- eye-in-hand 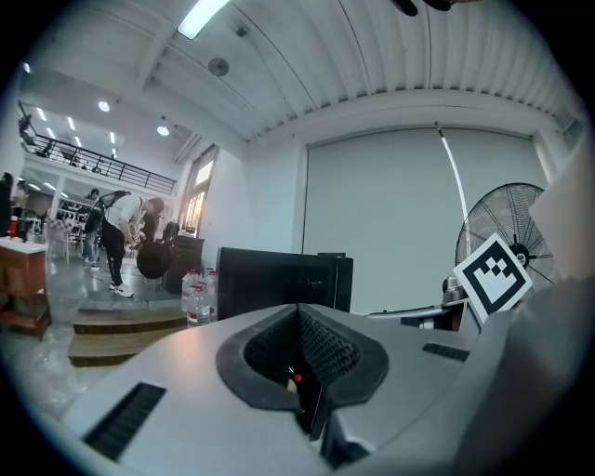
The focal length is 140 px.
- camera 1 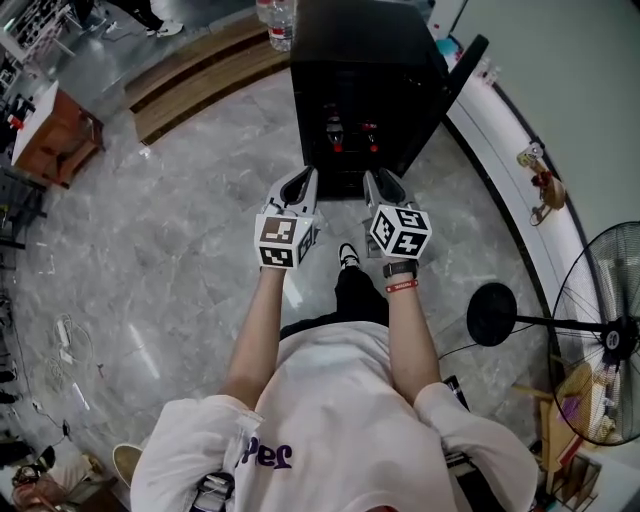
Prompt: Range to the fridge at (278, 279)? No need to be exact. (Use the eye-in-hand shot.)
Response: 40 centimeters, roughly.

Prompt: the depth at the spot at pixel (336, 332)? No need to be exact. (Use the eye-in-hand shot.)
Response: Maybe 7 centimeters.

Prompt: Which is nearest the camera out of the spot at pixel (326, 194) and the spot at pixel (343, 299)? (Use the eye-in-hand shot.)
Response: Should be the spot at pixel (343, 299).

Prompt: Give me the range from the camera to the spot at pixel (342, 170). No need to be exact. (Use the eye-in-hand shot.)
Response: Depth: 170 centimeters.

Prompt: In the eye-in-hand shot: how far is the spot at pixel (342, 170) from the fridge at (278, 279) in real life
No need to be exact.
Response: Somewhere around 176 centimeters.

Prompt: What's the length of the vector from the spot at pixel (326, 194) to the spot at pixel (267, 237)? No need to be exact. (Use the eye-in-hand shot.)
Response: Estimated: 97 centimeters.

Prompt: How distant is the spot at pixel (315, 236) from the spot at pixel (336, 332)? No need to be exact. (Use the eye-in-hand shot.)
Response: It comes to 170 centimeters.

